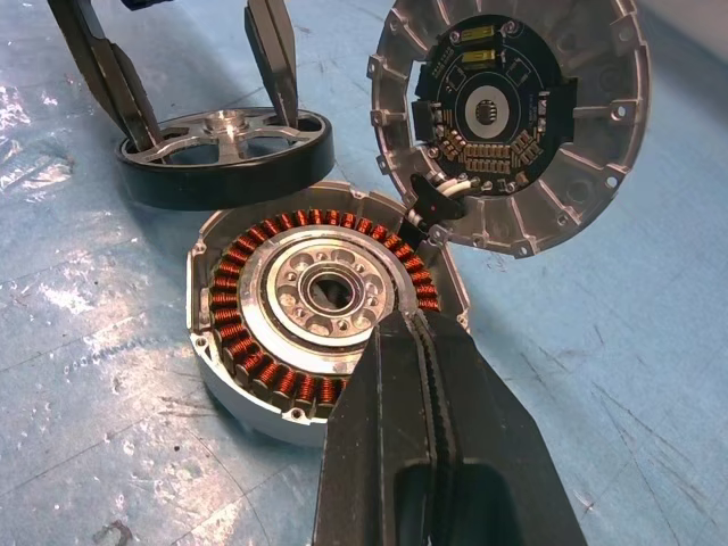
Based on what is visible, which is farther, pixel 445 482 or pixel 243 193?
pixel 243 193

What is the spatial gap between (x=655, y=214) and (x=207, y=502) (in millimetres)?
276

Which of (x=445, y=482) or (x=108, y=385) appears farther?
(x=108, y=385)

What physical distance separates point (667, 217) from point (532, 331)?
140 mm

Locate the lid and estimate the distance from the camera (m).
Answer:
(518, 115), 0.132 m

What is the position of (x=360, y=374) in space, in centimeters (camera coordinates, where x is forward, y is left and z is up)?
(7.7, -0.1, -1.7)

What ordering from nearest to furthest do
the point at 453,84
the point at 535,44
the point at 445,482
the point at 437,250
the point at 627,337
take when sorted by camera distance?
the point at 445,482 < the point at 535,44 < the point at 453,84 < the point at 437,250 < the point at 627,337

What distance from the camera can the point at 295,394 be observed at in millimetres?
134

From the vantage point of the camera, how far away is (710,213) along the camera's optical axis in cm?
27.7

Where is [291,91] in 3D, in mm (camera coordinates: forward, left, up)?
(175, 25, 72)

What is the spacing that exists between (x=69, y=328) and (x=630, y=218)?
280 mm

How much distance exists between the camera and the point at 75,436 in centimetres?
13.7

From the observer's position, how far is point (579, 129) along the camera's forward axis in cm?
11.8

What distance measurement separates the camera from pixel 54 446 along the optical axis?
0.134 meters

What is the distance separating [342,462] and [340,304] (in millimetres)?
96

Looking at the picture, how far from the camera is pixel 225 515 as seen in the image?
5.29 inches

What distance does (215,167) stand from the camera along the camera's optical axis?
0.143 m

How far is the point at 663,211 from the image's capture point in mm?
267
